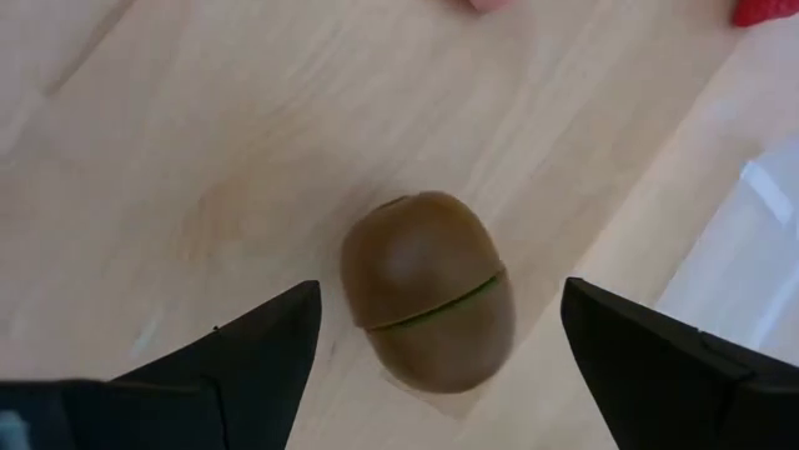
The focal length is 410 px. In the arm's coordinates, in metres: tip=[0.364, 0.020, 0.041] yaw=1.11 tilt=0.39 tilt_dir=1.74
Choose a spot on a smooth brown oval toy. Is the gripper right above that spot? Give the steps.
Smooth brown oval toy: at (422, 269)
Going straight down, the gripper lands at: (433, 293)
Gap right in the image: about -0.002 m
Gap up in the image: about 0.007 m
Image right, in the arm's axes = (cos(yaw), sin(yaw)) = (cos(1.11), sin(1.11)) = (0.445, 0.896)
Image up, in the arm's axes = (-sin(yaw), cos(yaw)) = (-0.896, 0.445)
Move = gap right * image right + gap up * image up = -0.002 * (0.445, 0.896) + 0.007 * (-0.896, 0.445) = (-0.007, 0.001) m
Target = tip + move = (0.364, 0.020) + (-0.007, 0.001) = (0.357, 0.021) m
Length of the move = sqrt((-0.007)^2 + 0.001^2) = 0.007 m
Lined up (within 0.02 m)? 0.007 < 0.02, so yes
